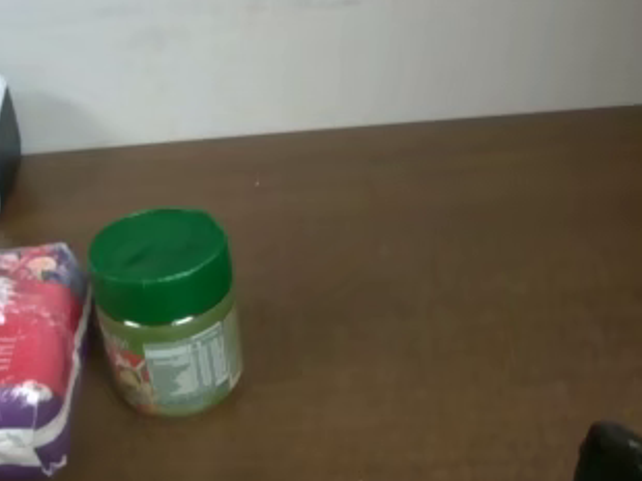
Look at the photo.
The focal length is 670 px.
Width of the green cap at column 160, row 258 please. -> About 64 mm
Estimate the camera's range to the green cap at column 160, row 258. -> About 304 mm
